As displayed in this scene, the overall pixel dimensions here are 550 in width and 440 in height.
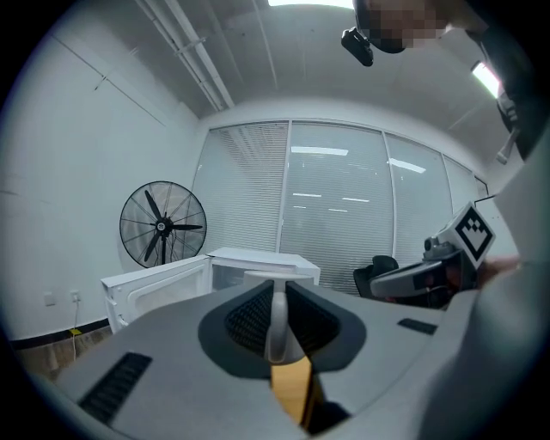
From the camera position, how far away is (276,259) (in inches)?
22.33

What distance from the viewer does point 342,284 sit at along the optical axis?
3.286ft

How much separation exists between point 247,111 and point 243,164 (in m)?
0.840

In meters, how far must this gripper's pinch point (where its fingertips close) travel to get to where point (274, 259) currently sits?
0.470

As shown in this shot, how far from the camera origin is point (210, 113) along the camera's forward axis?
58.66 inches

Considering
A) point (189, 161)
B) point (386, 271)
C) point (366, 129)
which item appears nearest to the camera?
point (386, 271)

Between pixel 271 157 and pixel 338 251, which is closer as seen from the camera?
pixel 338 251

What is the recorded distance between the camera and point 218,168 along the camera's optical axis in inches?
52.54

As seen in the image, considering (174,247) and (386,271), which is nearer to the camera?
(386,271)

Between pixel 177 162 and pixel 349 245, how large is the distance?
2056mm

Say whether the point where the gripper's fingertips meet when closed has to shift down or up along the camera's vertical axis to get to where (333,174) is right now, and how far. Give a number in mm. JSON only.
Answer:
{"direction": "up", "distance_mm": 484}

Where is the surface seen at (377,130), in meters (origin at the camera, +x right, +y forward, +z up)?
(1.168, 1.106, 1.040)

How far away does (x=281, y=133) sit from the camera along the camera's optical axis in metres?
1.281

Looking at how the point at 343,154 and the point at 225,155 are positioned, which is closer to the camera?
the point at 343,154

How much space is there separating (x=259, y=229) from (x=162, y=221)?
2.800 ft

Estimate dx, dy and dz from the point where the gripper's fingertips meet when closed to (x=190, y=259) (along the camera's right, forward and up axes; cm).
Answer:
(-27.8, 24.1, -7.3)

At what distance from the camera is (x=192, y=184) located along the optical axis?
134.4 cm

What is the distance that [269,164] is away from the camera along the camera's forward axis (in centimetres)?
124.9

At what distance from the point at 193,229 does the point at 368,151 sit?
193.3 centimetres

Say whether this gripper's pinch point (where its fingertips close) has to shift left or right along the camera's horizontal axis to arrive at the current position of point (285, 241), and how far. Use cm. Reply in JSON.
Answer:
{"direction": "right", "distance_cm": 6.7}

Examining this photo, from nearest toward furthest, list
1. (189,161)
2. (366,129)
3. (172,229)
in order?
(172,229)
(366,129)
(189,161)

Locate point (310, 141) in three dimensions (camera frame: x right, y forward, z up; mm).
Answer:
(349, 1214, 816)

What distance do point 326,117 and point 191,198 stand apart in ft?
5.521

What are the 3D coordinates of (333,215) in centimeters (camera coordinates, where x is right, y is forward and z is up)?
(49.3, 109.5, 3.7)

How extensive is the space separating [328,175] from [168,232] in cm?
155.2

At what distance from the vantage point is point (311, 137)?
1.219 meters

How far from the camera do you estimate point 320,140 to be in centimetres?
120.0
